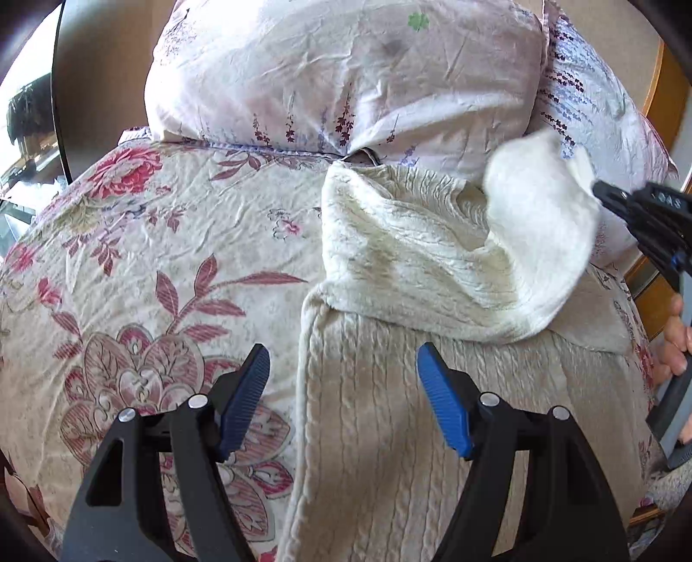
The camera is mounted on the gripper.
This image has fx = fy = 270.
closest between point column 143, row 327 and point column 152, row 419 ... point column 152, row 419
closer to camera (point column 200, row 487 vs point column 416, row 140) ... point column 200, row 487
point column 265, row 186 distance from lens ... 23.9 centimeters
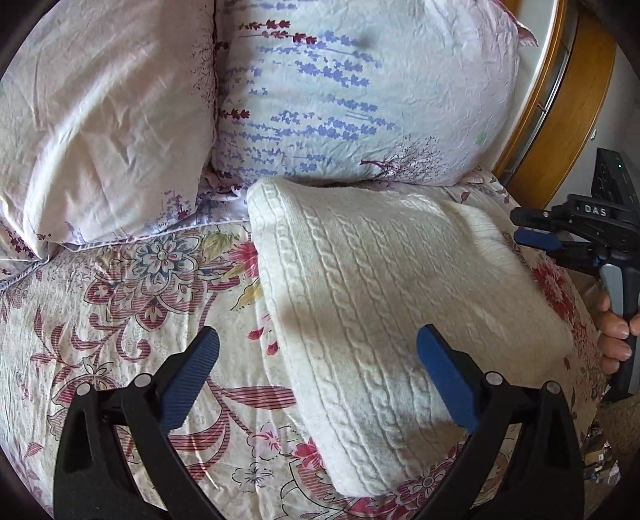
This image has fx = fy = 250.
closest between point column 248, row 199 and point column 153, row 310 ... point column 153, row 310
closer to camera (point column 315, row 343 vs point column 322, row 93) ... point column 315, row 343
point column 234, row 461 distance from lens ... 11.1 centimeters
